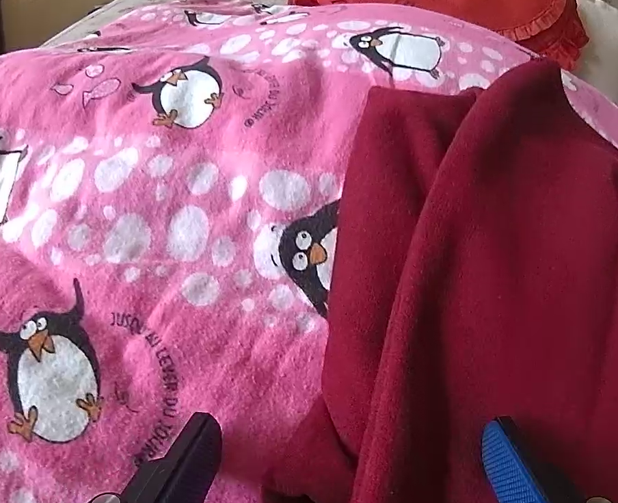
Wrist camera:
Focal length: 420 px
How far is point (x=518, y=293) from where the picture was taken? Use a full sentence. In this image, the depth of point (x=518, y=293) is roughly 116 mm.
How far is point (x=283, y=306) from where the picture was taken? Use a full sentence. In this image, the depth of point (x=283, y=306) is roughly 150 mm.
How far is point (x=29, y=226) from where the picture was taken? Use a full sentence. In this image, the depth of point (x=29, y=226) is roughly 154 mm.
